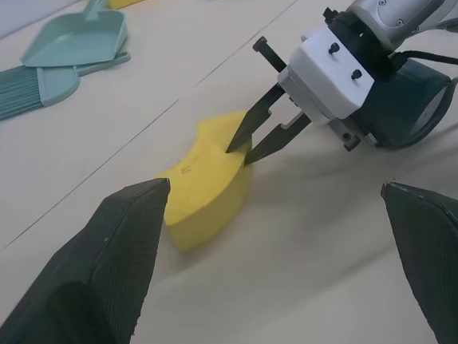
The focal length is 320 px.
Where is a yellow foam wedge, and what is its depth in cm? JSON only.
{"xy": [203, 182], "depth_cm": 25.1}
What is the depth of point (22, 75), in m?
0.474
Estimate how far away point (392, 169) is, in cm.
29.3
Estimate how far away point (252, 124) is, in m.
0.259
